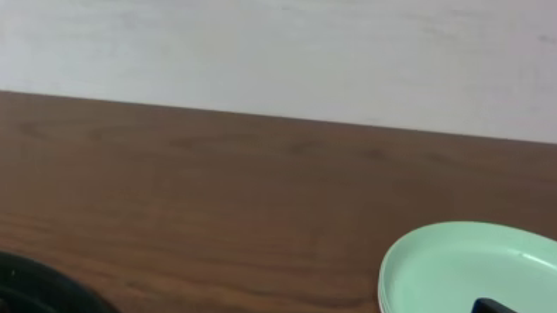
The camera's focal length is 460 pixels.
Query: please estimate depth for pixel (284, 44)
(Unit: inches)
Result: The depth is 23 inches.
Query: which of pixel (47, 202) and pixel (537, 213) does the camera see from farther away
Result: It's pixel (537, 213).
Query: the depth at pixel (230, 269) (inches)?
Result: Close to 14 inches.
